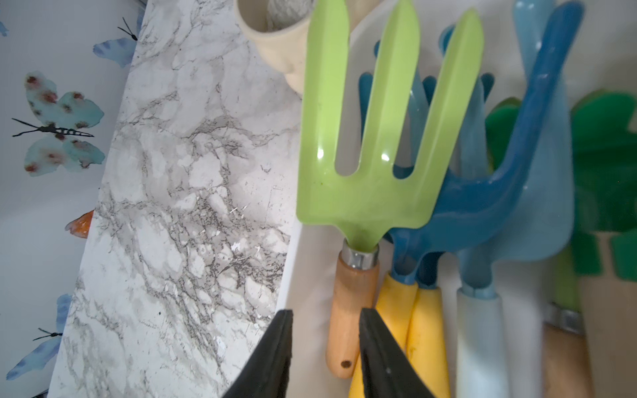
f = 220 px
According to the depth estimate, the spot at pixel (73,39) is 14 in from the camera.
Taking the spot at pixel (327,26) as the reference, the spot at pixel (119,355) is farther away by 8 in.
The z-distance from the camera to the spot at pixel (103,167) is 17 in.
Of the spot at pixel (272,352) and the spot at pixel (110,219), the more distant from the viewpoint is the spot at pixel (110,219).
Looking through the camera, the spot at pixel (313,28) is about 3 in away.
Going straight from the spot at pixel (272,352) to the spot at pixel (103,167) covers 22 in.
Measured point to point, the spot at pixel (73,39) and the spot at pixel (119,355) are 18 in apart.
